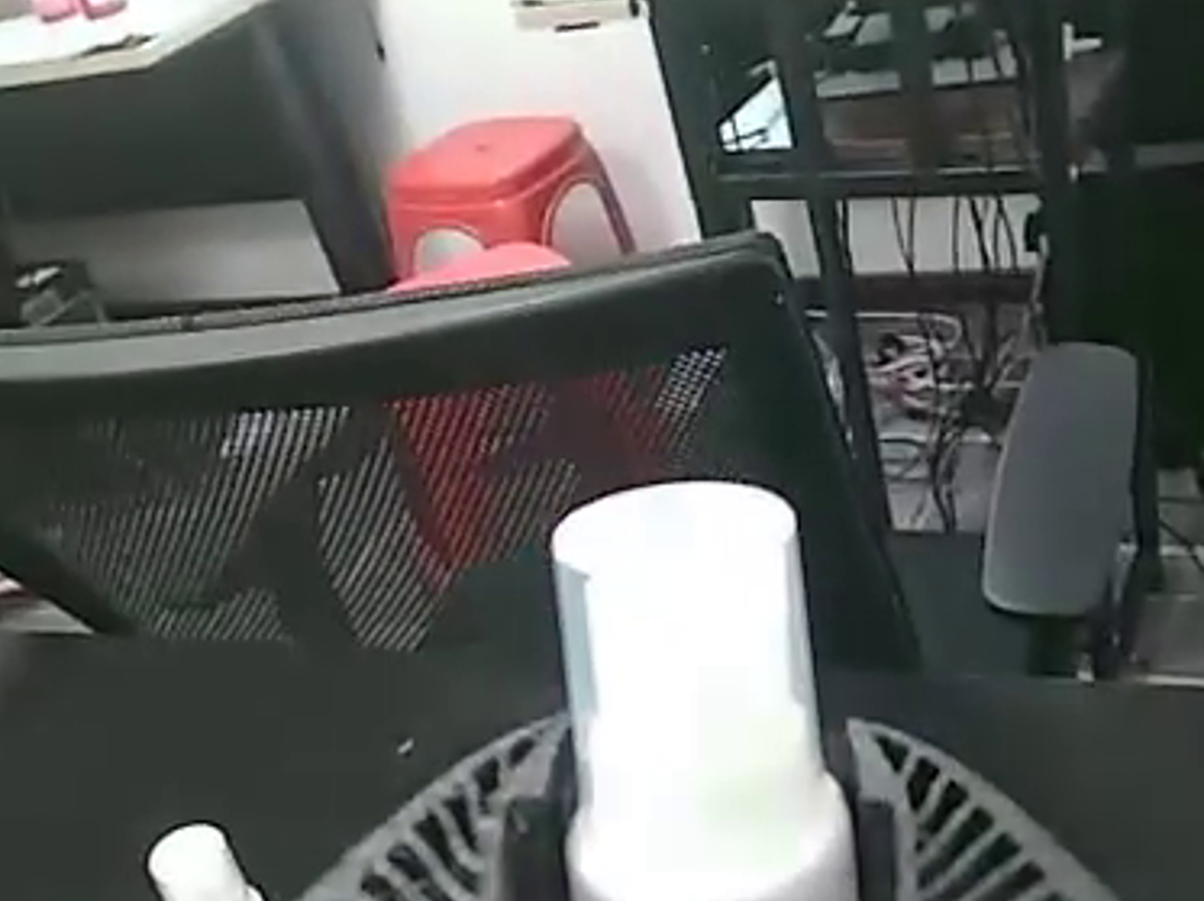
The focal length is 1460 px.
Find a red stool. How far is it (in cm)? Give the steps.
Pixel: (495, 179)
Edges: (387, 206), (608, 181)
Size in pixels = √((608 - 387)² + (206 - 181)²) = 222 px
Real size ≈ 32.6 cm
Depth = focal length · real size / size in pixels = 1460 · 32.6 / 222 = 214.4 cm
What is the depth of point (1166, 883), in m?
0.447
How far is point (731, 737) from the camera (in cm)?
11.5
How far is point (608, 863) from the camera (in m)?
0.117
